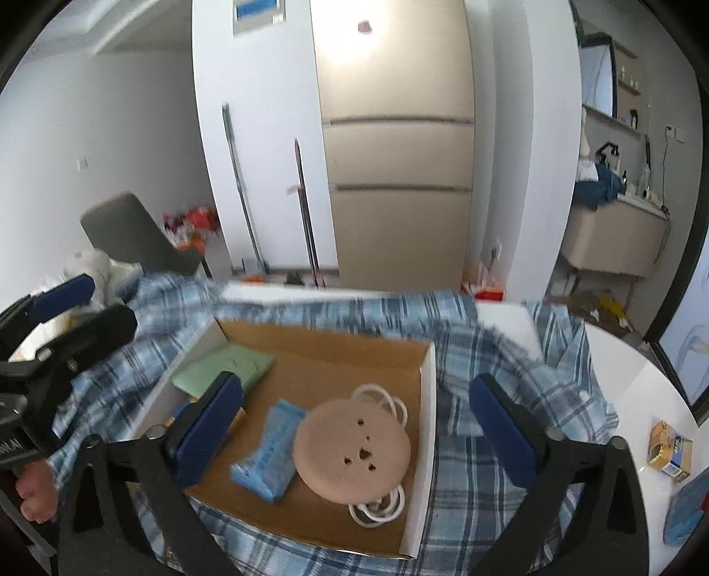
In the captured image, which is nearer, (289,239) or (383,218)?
(383,218)

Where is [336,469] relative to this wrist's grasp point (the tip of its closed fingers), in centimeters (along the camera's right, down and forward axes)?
(-1.2, 7.8, 2.4)

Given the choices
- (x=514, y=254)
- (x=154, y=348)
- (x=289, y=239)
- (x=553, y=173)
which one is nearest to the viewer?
(x=154, y=348)

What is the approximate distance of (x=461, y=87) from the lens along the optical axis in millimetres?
633

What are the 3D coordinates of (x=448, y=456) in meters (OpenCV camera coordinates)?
(0.078, 0.132, 0.186)

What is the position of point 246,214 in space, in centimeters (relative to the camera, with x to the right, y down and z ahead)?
(-68.0, -52.1, 158.8)

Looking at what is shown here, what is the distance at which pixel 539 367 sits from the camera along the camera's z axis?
0.652 ft

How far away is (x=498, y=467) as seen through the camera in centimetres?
17.0

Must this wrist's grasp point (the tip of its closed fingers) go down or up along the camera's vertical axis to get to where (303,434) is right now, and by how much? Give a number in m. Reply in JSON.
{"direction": "down", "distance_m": 0.060}

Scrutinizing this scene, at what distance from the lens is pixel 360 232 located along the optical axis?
1027 mm

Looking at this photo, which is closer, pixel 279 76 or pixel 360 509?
pixel 360 509

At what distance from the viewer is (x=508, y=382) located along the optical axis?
21.6 cm

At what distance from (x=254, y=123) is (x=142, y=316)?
1.39m

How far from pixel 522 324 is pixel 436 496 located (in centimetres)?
24.4

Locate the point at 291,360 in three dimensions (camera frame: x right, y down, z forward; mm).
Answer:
(-66, 69, 280)

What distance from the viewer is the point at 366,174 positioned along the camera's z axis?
88.5cm

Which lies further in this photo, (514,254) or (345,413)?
(514,254)

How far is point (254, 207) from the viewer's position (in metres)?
1.56

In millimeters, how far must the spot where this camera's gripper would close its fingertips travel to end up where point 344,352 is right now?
137

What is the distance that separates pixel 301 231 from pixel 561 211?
142.4cm

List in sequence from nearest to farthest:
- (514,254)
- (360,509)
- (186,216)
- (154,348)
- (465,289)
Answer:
(360,509) < (154,348) < (514,254) < (465,289) < (186,216)

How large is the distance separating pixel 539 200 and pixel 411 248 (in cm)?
58.7

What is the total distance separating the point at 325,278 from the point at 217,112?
1.27 meters

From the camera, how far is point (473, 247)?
150.9 cm

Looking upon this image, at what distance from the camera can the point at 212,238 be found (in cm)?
252.2

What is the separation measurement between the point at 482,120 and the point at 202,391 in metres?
1.53

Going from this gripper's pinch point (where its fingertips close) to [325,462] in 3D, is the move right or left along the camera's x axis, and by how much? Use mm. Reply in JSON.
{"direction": "left", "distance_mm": 19}
